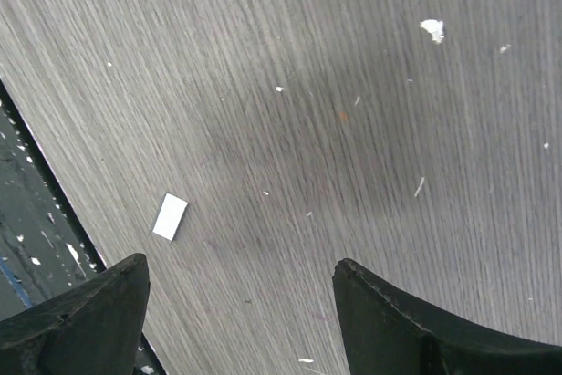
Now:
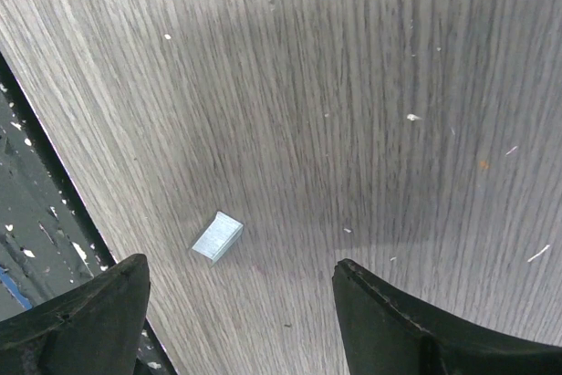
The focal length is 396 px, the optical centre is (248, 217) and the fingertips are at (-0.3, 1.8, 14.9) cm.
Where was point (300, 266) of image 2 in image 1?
[241, 235]
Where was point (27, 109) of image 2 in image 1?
[28, 134]
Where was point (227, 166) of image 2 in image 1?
[166, 153]
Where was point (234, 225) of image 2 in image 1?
[180, 204]
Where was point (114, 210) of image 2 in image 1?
[93, 207]
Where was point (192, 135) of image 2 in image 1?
[137, 132]
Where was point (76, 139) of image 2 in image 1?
[61, 151]
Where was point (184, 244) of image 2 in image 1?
[148, 229]
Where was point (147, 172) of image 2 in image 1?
[112, 169]
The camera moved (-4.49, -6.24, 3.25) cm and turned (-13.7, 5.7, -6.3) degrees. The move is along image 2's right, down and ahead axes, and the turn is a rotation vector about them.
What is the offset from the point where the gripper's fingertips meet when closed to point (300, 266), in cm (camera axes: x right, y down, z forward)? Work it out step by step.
Same point in image 1: (241, 235)
Lens distortion: small
With the camera's turn undone = (241, 235) rotated by (13.7, -5.7, 6.3) degrees = (204, 136)
Parallax in y = 136 - 266 = -130 px
Pixels from centre = 136 - 217 = -81 px
Depth = (focal length × move down - pixels from centre × move ahead) / parallax = (396 × (-6.24) - (-81) × 3.25) / (-130) = (-2471.04 - (-263.25)) / (-130) = -2207.79 / (-130) = 17.0 cm
Right of the camera = (x - centre x) × depth / focal length = (300 - 248) × 17.0 / 396 = 2.2 cm
Down from the camera = (y - centre y) × depth / focal length = (266 - 217) × 17.0 / 396 = 2.1 cm
Offset = (right, down, depth) - fingertips = (2.2, 2.1, 17.0) - (-0.3, 1.8, 14.9) = (2.5, 0.3, 2.1) cm
Between the fingers? maybe
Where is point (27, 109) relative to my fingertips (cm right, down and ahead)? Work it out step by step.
Same point in image 1: (28, 134)
Lens distortion: small
With the camera's turn undone = (28, 134) rotated by (13.7, -5.7, 6.3) degrees = (-34, -13)
Parallax in y = -13 - 109 = -122 px
Pixels from centre = -13 - 217 = -230 px
Depth = (focal length × move down - pixels from centre × move ahead) / parallax = (396 × (-6.24) - (-230) × 3.25) / (-122) = (-2471.04 - (-747.5)) / (-122) = -1723.54 / (-122) = 14.1 cm
Right of the camera = (x - centre x) × depth / focal length = (27 - 248) × 14.1 / 396 = -7.9 cm
Down from the camera = (y - centre y) × depth / focal length = (109 - 217) × 14.1 / 396 = -3.8 cm
Offset = (right, down, depth) - fingertips = (-7.9, -3.8, 14.1) - (-0.3, 1.8, 14.9) = (-7.6, -5.6, -0.8) cm
Between the fingers? no
